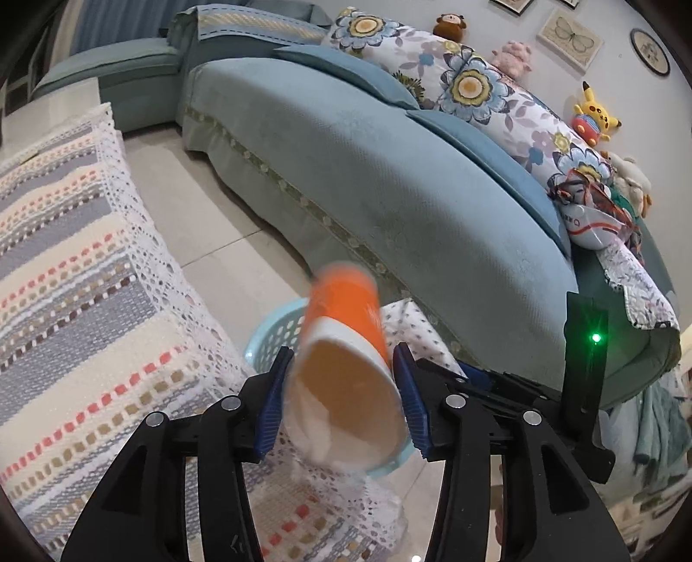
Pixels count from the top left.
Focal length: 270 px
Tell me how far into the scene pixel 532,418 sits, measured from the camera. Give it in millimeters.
approximately 61 mm
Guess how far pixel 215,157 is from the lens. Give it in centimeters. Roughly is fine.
approximately 75 cm
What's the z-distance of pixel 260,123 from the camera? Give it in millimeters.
approximately 579 mm
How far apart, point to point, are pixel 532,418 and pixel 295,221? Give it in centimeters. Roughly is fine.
approximately 67 cm
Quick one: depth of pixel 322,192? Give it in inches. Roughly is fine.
approximately 23 in
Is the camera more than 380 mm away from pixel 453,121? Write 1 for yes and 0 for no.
1
